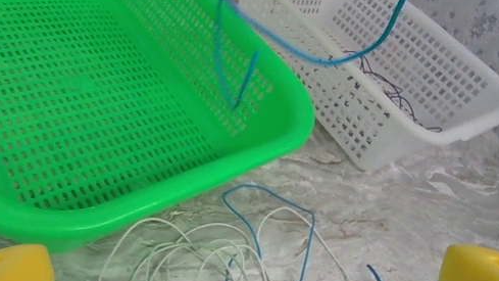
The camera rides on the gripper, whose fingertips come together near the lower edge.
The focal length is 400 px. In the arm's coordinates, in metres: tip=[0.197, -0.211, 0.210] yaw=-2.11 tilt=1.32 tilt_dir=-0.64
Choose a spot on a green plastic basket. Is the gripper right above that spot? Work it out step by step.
Green plastic basket: at (72, 115)
Going straight down, the gripper lands: below the picture
Gap right in the picture ~ -0.089 m
Gap up in the picture ~ 0.216 m
Picture right, in the arm's axes = (cos(yaw), sin(yaw)) = (cos(-2.11), sin(-2.11)) = (-0.513, -0.858)
Picture up, in the arm's axes = (-sin(yaw), cos(yaw)) = (0.858, -0.513)
Move = gap right * picture right + gap up * picture up = -0.089 * (-0.513, -0.858) + 0.216 * (0.858, -0.513) = (0.231, -0.034) m
Target = tip + move = (0.197, -0.211) + (0.231, -0.034) = (0.428, -0.245) m
Distance to move = sqrt(0.231**2 + (-0.034)**2) = 0.233 m
Lined up (within 0.02 m)? 0.233 >= 0.02, so no
